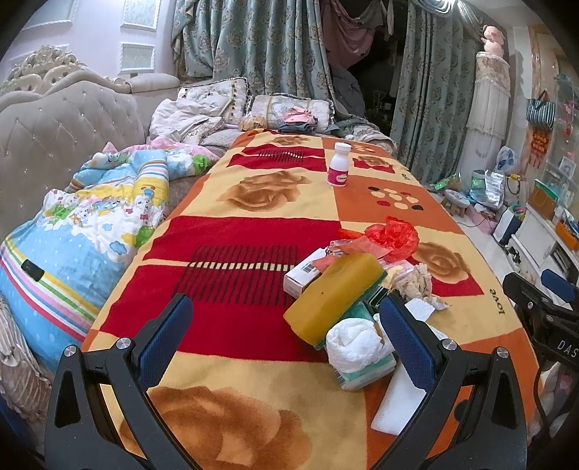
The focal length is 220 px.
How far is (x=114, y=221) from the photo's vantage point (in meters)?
0.497

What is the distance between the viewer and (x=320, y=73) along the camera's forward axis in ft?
4.680

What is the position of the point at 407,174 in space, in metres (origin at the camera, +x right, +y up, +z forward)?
(0.427, 0.219, 0.689)

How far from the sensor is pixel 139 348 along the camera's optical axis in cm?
6.2

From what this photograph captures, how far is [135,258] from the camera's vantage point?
292 mm

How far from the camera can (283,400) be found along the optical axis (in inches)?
6.36

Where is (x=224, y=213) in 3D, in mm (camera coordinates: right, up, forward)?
(-115, 42, 400)

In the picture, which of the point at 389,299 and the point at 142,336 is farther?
the point at 389,299

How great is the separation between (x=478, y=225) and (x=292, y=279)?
205.8 cm

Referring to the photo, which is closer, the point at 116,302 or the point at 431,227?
the point at 116,302

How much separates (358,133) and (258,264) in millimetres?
1450

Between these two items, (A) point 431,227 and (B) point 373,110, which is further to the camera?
(B) point 373,110

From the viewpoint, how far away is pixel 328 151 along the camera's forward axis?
79.1cm

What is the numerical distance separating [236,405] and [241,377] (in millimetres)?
29

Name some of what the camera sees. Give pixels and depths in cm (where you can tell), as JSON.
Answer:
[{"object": "tufted sofa", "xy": [54, 134]}, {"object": "cartoon quilt", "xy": [83, 224]}, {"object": "pink label", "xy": [338, 177], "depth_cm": 52.2}, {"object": "rose-patterned blanket", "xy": [239, 253], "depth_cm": 31.8}, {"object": "red plastic bag", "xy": [393, 237], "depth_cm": 28.0}, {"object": "white tissue wad", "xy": [353, 345], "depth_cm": 15.0}]

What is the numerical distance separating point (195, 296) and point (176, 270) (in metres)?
0.057

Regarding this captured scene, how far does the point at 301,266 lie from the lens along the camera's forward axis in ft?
0.871

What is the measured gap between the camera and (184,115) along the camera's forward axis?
1.380 meters
